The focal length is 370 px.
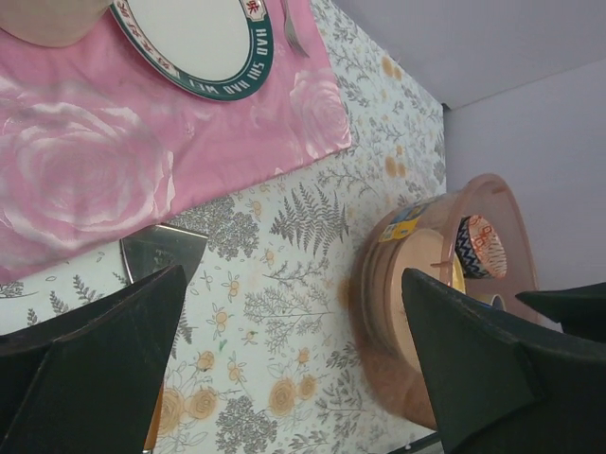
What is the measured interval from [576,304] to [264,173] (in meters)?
0.358

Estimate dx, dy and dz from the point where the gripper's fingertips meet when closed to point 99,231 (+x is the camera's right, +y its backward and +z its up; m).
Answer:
(-0.147, -0.131, 0.017)

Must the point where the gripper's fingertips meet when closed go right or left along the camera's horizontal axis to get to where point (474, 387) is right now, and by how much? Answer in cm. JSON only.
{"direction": "right", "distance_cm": 4.5}

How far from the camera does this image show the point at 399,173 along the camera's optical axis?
27.08 inches

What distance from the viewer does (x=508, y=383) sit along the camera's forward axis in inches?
2.94

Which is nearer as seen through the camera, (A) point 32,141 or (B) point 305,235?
(A) point 32,141

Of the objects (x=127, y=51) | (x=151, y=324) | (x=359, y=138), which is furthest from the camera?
(x=359, y=138)

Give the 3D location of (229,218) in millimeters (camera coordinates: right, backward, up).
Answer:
(-71, -401, 13)

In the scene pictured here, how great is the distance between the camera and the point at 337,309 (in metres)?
0.513

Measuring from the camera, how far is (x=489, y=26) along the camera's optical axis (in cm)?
66.4

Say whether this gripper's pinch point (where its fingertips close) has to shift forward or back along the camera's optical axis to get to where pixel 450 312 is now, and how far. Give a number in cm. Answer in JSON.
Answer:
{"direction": "back", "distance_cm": 4.7}

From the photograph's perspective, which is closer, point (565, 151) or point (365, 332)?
point (365, 332)

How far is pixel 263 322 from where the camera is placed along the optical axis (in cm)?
41.7

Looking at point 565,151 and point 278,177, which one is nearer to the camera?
point 278,177

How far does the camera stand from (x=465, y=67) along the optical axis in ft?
2.531

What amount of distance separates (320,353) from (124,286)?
0.874 ft

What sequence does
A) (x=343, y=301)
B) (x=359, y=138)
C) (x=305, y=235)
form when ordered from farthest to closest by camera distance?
(x=359, y=138)
(x=343, y=301)
(x=305, y=235)

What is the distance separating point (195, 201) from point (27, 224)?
0.452 feet

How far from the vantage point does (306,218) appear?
1.603 feet

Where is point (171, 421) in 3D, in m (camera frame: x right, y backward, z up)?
(-0.110, -0.329, -0.171)

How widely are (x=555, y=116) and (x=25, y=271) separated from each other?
924 millimetres

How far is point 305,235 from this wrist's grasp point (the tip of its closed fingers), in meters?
0.334

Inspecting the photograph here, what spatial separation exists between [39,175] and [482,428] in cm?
30.5

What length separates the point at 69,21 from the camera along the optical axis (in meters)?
0.260

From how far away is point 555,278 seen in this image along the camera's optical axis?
706 mm

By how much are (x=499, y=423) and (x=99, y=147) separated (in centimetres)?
31.7

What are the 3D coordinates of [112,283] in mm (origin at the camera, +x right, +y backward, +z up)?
(-152, -307, -44)
